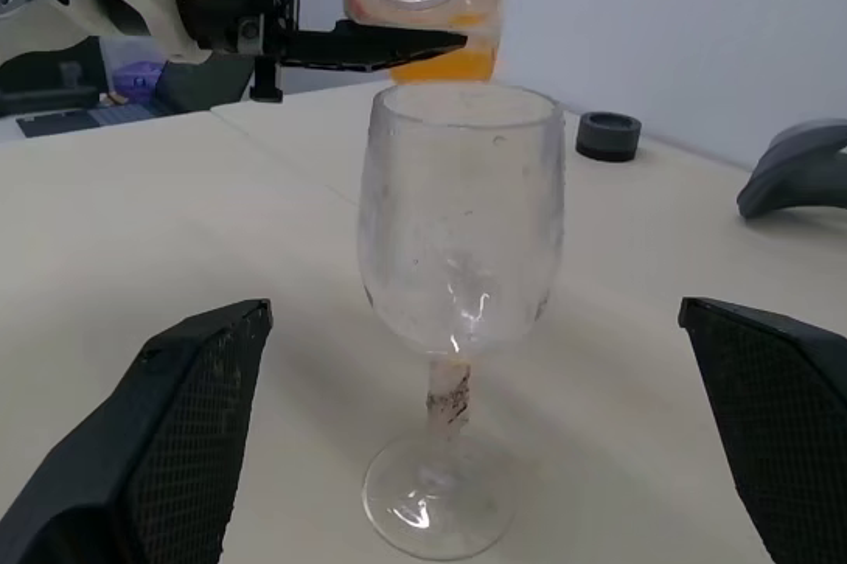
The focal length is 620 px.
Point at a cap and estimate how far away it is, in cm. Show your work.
Position in the image: (606, 134)
Edges: (578, 131), (637, 143)
Apparent size = √((637 − 578)² + (143 − 131)²) = 60 px
Real size ≈ 6.1 cm
Depth = focal length × real size ÷ apparent size = 620 × 6.1 ÷ 60 = 63.0 cm
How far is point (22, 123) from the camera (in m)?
0.959
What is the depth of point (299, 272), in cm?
41.8
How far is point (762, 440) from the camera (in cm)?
8.0
